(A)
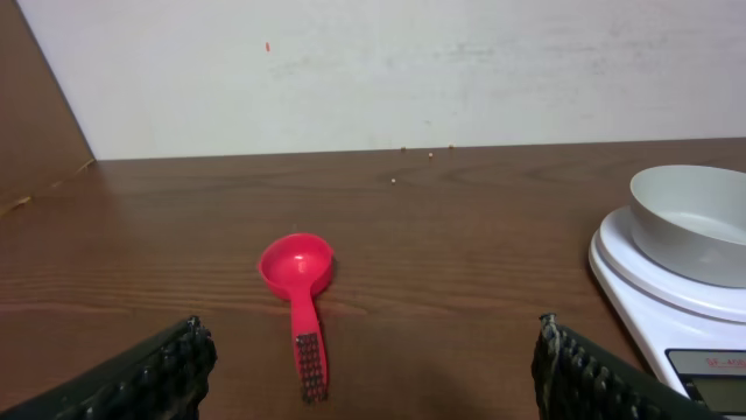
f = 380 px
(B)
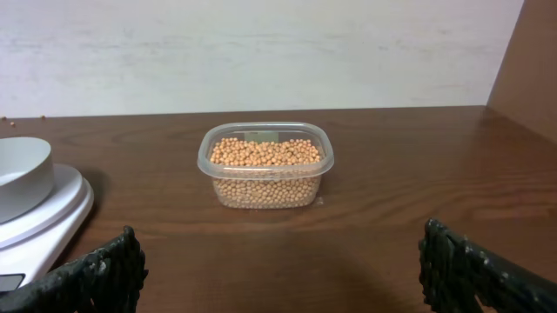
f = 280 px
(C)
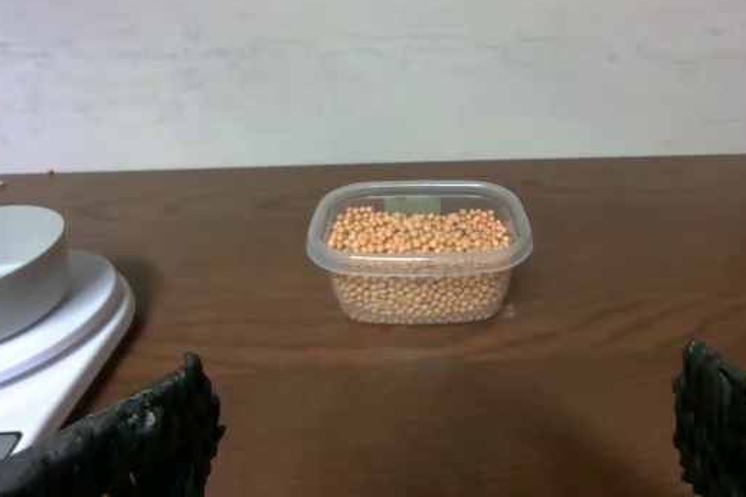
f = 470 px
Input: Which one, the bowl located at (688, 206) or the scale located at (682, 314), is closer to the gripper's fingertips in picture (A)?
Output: The scale
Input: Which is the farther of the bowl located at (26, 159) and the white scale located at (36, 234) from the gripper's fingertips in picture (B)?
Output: The bowl
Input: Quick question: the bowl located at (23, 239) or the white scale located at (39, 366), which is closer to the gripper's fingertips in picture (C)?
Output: The white scale
